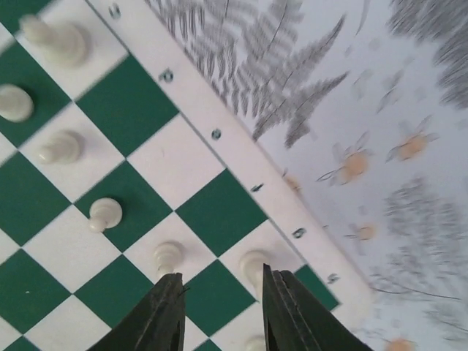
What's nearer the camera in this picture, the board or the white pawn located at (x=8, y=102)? The white pawn.
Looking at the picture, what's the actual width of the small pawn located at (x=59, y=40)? 1.7 cm.
